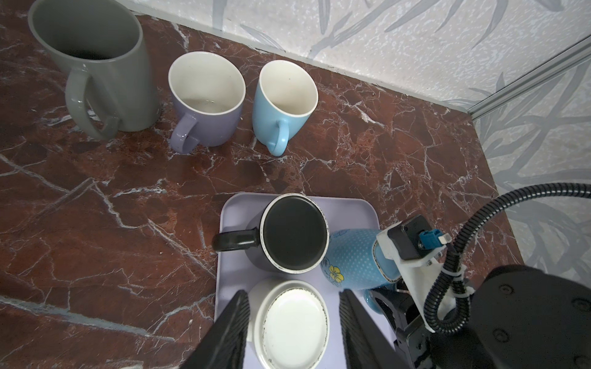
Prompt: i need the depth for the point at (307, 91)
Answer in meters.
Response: 0.296 meters

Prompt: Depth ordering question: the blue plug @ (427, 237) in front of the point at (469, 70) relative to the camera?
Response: Yes

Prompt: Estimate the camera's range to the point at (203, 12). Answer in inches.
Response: 15.2 inches

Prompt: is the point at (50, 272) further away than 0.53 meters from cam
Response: No

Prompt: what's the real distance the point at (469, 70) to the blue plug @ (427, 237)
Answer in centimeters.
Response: 61.3 centimeters

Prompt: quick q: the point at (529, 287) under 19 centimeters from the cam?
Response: Yes

